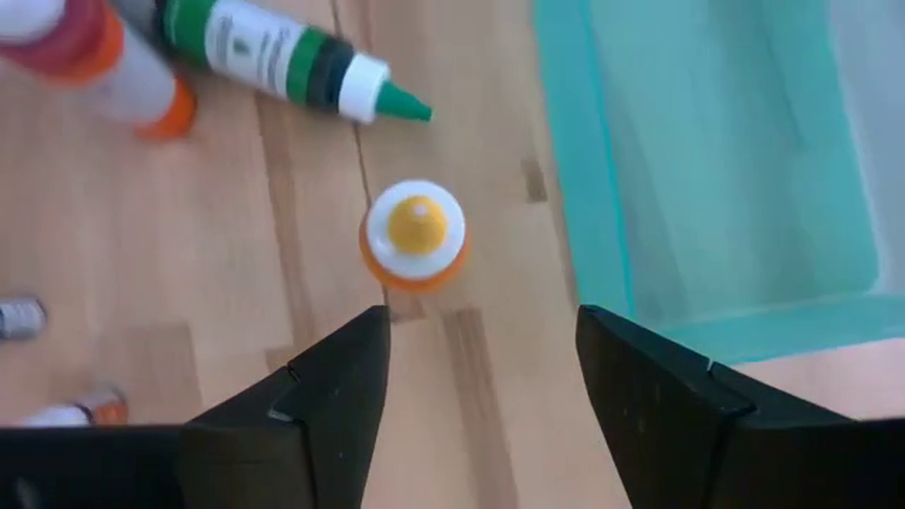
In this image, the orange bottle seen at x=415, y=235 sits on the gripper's left.
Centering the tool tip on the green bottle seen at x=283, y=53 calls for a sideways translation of 3.2 in left.
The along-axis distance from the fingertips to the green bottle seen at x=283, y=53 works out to 4.3 in.
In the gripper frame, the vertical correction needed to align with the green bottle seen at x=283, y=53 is 2.6 in up.
